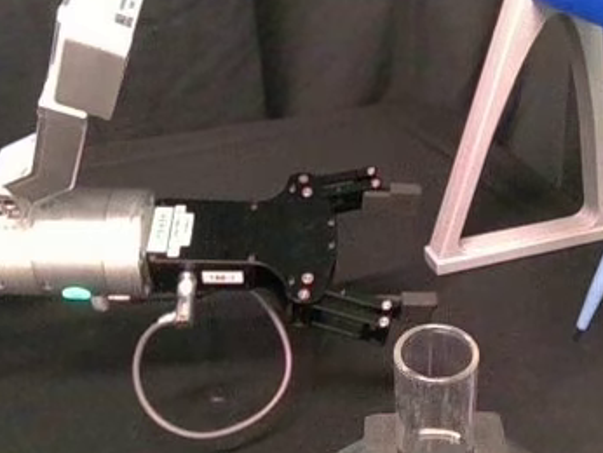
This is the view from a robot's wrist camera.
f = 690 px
- Tell me the distance between the spot at pixel <352, 65> and the spot at pixel <129, 241>.
A: 78.1 centimetres
B: 51.7 centimetres
C: 34.2 centimetres
- B
- From this vantage point, how far off is the spot at pixel <143, 286>?
A: 36.4 centimetres
B: 87.6 centimetres
C: 56.5 centimetres
- A
- The spot at pixel <164, 11> vs the spot at pixel <481, 330>: how much deeper into the scene is the first?
A: 24.0 centimetres
B: 46.1 centimetres
C: 12.5 centimetres
D: 6.5 centimetres
- A
